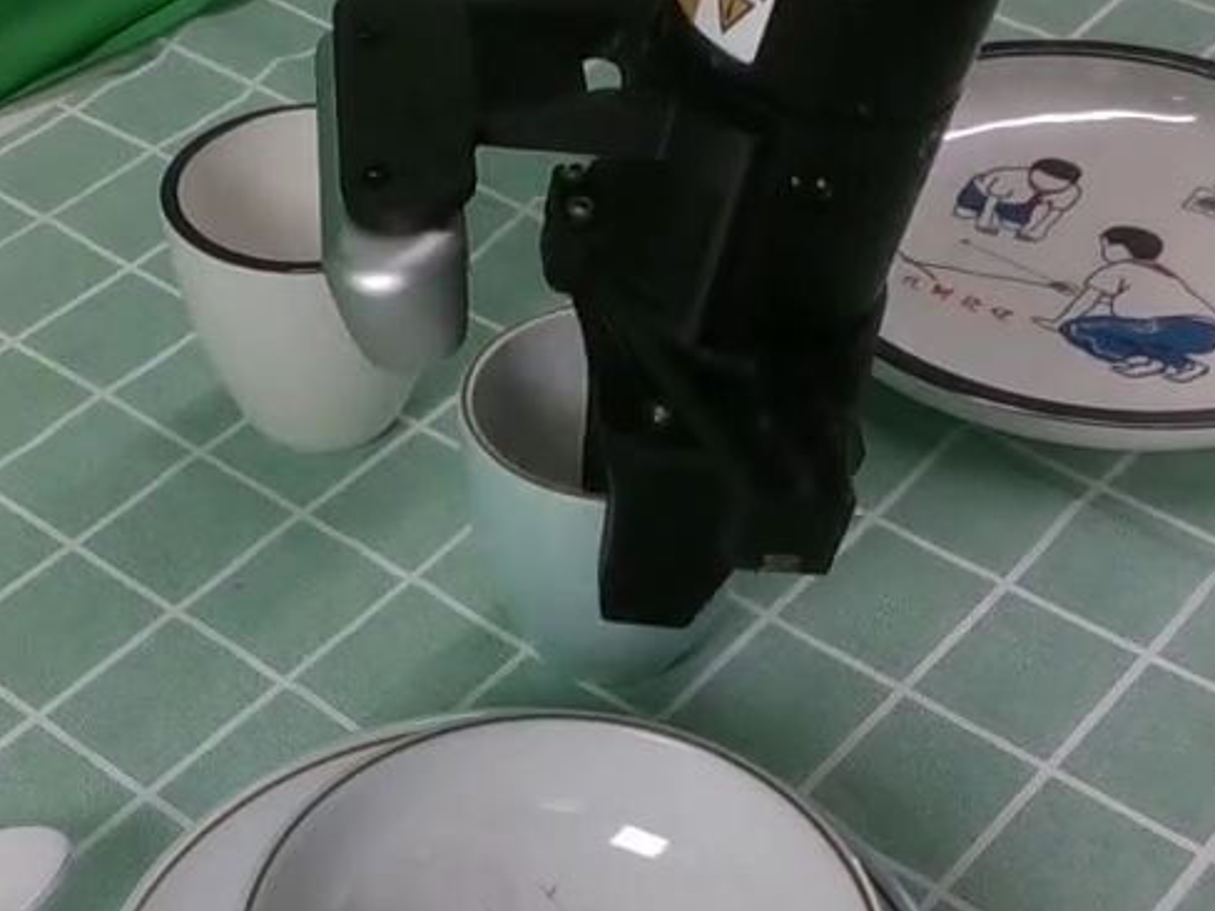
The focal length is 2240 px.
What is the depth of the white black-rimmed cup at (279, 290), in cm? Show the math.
Actual size: about 9.2 cm
Opposite edges: (219, 122), (336, 448)
Apparent size = sqrt((336 - 219)^2 + (448 - 122)^2) = 346 px
Distance = focal length * actual size / apparent size = 2240 * 9.2 / 346 = 59.6 cm
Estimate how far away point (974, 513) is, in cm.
59.6
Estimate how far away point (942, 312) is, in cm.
64.6
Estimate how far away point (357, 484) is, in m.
0.613
